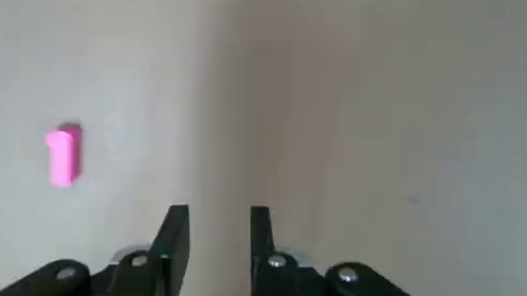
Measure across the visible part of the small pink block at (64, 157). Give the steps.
True span ≈ 4.2 cm
Edge pixels: (64, 123), (64, 187)
Apparent span = 187 - 123 = 64 px
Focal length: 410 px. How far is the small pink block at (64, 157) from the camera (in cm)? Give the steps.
Distance from the camera = focal length × true span / apparent span = 410 × 4.2 / 64 = 26.9 cm
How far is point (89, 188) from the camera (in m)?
0.28
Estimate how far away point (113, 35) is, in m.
0.26
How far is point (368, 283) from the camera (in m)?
0.10
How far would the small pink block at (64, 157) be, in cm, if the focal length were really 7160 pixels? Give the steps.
Distance from the camera = focal length × true span / apparent span = 7160 × 4.2 / 64 = 469.9 cm
